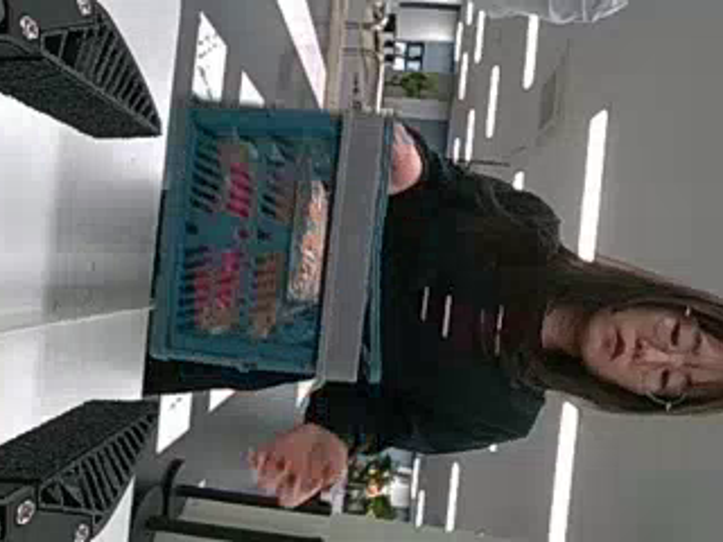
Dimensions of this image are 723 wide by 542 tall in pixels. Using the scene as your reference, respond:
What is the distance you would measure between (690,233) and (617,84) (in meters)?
1.699

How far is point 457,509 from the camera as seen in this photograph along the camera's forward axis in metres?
8.040

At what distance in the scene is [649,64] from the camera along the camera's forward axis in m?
3.443

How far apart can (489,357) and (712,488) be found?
94.96 inches

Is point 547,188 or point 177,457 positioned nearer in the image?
point 177,457

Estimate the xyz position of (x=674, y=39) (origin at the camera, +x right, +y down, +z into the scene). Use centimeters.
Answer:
(198.7, -147.7, 317.8)

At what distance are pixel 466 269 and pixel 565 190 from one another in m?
4.513

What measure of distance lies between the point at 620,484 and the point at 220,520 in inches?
99.89

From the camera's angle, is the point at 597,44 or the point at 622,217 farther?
the point at 597,44

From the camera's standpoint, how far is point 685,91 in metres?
2.980

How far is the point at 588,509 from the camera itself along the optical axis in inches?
141.05

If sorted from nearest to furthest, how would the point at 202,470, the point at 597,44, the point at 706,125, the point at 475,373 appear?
the point at 475,373 < the point at 706,125 < the point at 202,470 < the point at 597,44

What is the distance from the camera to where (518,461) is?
5.317 metres

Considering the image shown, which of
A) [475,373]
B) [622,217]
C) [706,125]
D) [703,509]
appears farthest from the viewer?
[622,217]

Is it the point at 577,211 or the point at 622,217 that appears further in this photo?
the point at 577,211

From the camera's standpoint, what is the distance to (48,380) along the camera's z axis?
450mm

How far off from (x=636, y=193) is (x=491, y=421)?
328.4 cm

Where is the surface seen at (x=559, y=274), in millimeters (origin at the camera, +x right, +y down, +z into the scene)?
(288, 5, 730)

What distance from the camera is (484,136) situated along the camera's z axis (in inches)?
356.17

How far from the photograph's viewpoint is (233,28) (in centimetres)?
278.5

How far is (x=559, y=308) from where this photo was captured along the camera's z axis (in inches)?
29.63

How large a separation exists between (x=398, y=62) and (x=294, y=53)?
10815 mm

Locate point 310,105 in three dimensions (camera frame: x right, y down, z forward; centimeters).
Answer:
(-57.6, -186.8, 546.9)
